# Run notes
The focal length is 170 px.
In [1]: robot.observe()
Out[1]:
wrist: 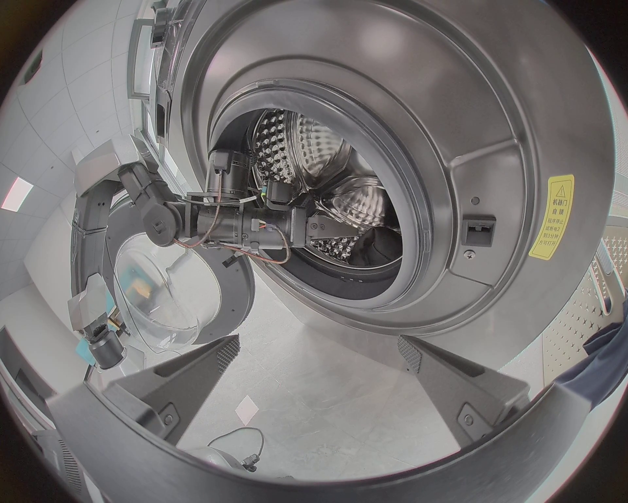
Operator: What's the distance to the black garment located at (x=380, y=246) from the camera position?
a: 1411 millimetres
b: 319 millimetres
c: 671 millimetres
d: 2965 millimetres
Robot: b
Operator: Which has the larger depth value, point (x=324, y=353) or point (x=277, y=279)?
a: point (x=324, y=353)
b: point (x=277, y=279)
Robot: a
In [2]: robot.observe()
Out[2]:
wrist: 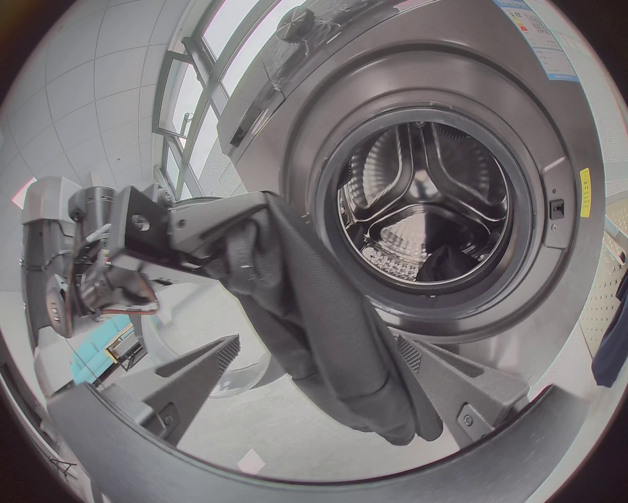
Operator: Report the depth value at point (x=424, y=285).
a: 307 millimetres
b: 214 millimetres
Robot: a
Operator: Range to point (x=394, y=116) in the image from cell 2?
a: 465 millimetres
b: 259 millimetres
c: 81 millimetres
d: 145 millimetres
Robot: d
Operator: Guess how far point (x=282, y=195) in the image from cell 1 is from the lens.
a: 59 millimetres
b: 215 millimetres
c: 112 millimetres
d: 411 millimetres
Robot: b
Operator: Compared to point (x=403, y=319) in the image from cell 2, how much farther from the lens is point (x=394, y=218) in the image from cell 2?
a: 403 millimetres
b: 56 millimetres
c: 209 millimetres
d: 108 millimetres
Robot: c
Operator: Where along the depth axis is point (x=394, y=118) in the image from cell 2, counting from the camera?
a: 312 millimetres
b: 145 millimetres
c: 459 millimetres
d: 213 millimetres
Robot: b
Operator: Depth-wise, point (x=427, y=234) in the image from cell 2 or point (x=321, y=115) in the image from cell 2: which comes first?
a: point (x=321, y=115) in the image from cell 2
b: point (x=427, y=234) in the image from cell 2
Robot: a
